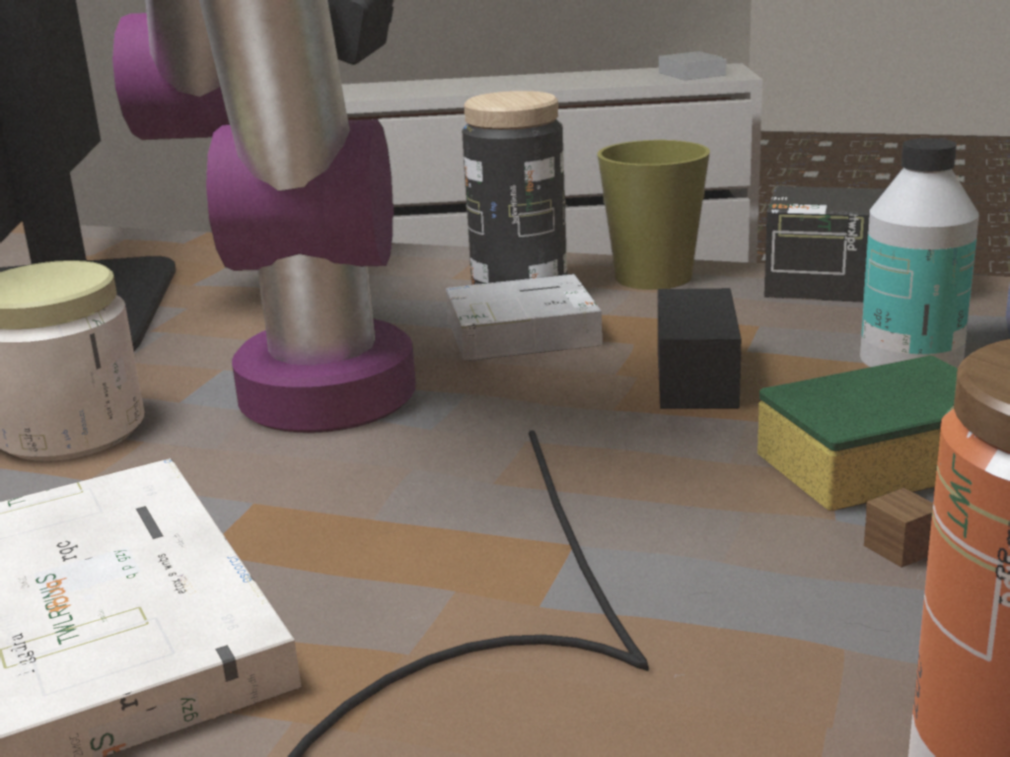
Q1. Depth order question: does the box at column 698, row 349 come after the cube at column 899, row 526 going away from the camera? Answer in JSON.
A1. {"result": true}

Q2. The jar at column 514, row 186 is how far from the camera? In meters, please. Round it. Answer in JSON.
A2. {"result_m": 0.85}

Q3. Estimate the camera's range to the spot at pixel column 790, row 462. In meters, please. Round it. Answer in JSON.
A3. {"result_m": 0.63}

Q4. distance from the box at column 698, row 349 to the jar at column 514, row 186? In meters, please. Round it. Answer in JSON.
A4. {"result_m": 0.21}

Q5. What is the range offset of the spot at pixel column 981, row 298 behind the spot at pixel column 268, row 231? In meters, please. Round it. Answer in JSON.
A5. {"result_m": 0.19}

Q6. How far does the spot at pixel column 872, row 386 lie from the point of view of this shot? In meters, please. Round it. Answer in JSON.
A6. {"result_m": 0.64}

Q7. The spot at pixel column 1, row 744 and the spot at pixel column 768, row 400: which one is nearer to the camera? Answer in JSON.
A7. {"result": "spot at pixel column 1, row 744"}

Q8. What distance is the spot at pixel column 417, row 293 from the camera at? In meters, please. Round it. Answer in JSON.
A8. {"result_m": 0.94}

